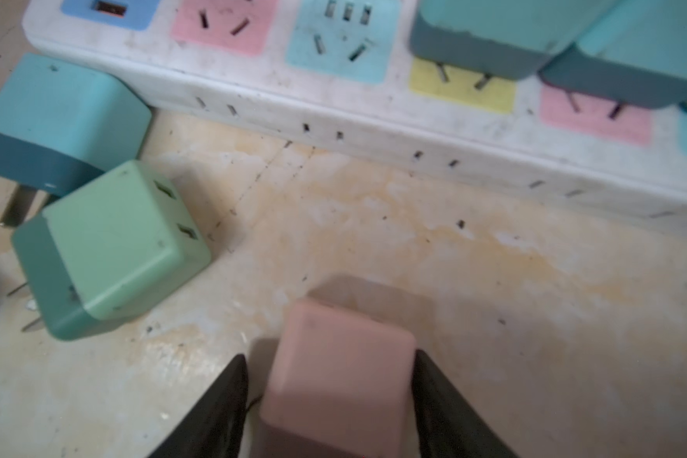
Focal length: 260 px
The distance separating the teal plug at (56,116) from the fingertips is 127 mm.
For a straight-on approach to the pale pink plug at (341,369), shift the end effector 5 mm right and 20 mm up.
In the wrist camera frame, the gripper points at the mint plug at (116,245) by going up.
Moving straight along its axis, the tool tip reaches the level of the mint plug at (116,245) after 8 mm.
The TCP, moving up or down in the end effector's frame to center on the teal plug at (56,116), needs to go 78 mm up.
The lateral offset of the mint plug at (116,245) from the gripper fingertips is 66 mm left.
